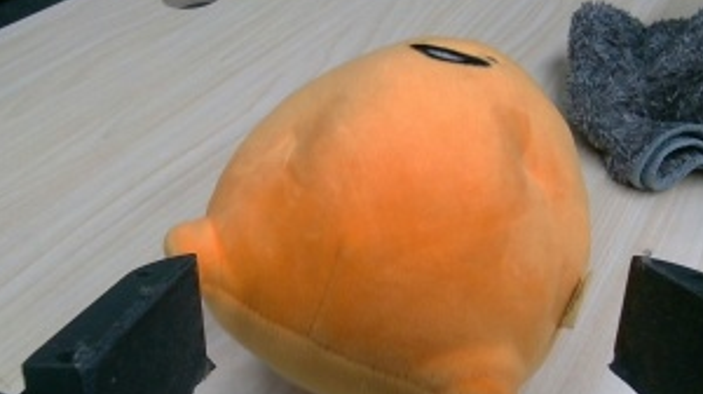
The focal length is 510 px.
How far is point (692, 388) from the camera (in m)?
0.082
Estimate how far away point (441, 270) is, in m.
0.110
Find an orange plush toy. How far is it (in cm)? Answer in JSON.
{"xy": [387, 240], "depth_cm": 10.9}
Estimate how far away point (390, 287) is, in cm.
10.8
